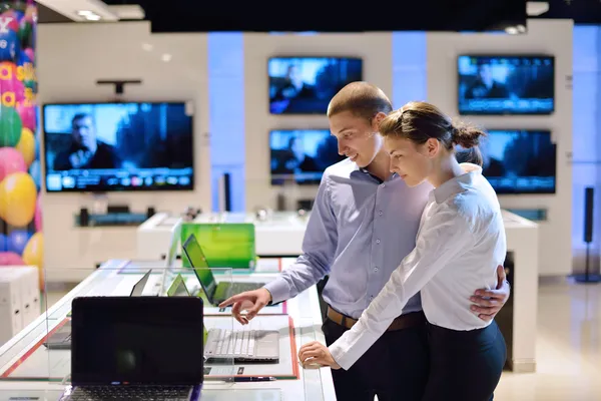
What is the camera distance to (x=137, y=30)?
20.4 ft

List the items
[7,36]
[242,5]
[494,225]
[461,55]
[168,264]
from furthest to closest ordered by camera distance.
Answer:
[461,55] > [7,36] > [242,5] > [168,264] > [494,225]

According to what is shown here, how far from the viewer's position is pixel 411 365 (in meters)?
2.04

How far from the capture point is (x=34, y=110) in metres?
4.97

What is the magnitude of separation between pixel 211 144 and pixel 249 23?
2.64 meters

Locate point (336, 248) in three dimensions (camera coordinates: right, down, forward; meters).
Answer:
(0.12, 0.17, 2.31)

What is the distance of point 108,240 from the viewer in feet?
20.7

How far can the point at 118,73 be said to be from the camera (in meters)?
6.26

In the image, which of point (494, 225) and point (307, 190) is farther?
point (307, 190)

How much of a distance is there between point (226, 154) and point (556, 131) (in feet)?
10.4

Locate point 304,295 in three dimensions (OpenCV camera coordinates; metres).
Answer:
(0.01, 0.39, 2.75)

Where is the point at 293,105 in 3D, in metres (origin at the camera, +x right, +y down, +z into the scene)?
(-0.06, -0.88, 6.19)

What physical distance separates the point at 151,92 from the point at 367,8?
10.1ft

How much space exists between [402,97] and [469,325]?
187 inches

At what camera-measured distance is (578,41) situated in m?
6.58

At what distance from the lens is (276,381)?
70.9 inches

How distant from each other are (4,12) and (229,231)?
2751mm

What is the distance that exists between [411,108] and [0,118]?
3.69 m

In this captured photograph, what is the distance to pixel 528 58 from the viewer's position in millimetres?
6254

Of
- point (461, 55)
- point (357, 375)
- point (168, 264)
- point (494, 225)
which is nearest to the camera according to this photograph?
point (494, 225)

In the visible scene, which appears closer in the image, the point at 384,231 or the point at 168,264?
the point at 384,231

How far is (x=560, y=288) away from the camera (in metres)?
6.39

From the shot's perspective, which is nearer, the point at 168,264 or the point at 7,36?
the point at 168,264
